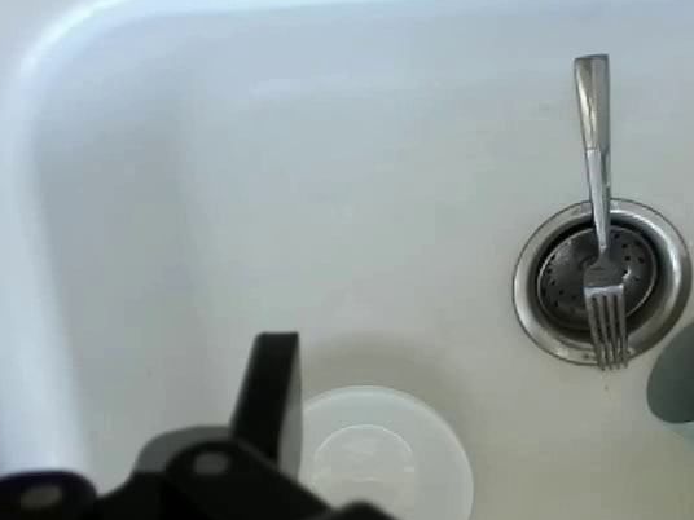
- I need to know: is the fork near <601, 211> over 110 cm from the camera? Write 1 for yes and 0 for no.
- 0
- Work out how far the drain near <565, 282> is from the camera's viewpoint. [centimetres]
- The drain near <565, 282> sits about 58.7 cm away.
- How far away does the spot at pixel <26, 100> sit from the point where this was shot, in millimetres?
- 382 mm or so.
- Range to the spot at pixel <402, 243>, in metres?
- Close to 0.577 m.
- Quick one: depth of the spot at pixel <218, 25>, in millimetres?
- It's 523 mm away.
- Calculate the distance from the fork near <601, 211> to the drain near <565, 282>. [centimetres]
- Around 5.0 cm.
